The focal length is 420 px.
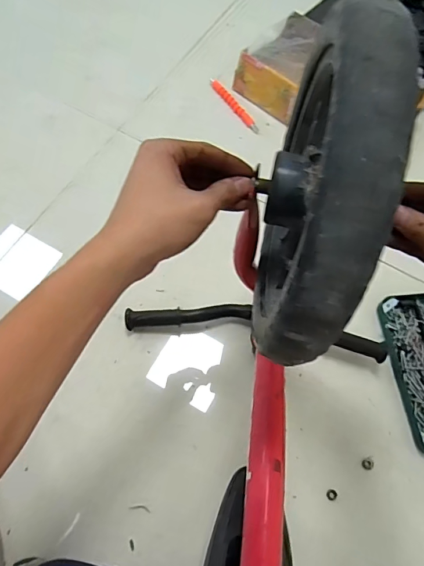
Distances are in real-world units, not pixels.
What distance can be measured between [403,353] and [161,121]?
620 mm

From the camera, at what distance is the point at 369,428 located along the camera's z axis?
0.64 metres

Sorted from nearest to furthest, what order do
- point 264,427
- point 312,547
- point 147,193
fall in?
point 147,193, point 264,427, point 312,547

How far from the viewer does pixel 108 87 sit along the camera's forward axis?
984 millimetres

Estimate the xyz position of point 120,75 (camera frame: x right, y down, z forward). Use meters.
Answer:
(-0.219, -0.496, 1.004)

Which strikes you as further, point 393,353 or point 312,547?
point 393,353

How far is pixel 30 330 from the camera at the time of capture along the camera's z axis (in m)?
0.25

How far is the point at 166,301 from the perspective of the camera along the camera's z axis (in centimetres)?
72.2

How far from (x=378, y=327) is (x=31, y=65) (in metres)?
0.92

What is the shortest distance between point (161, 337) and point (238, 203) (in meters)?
0.39

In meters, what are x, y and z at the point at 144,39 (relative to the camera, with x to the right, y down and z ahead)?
(-0.166, -0.600, 1.037)

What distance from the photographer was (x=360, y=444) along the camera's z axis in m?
0.63

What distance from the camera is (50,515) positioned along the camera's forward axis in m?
0.59

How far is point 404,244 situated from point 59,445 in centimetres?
54.8

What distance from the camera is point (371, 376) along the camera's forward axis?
0.67 m

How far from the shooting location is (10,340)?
25.2 cm

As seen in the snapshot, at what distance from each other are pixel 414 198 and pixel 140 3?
1016 millimetres

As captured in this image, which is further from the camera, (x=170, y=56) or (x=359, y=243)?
(x=170, y=56)

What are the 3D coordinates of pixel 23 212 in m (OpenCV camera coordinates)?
(-0.364, -0.135, 0.811)

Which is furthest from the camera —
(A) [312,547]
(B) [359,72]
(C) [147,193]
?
(A) [312,547]

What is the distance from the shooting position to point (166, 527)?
1.881 feet

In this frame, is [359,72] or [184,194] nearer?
[359,72]

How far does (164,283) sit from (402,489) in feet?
1.59
